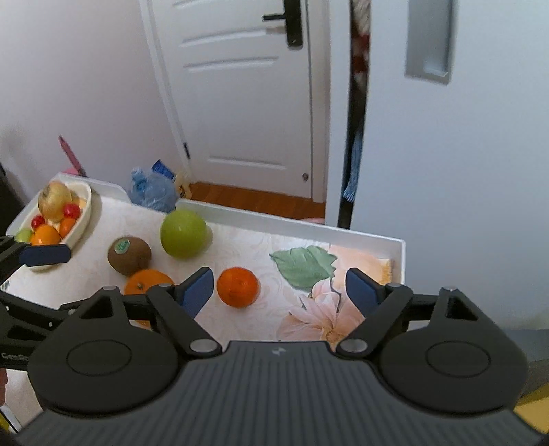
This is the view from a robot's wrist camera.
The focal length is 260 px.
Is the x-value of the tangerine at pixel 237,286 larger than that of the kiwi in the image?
Yes.
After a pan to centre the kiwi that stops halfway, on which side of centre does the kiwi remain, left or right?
Left.
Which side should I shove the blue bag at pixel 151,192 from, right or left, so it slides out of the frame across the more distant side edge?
Left.
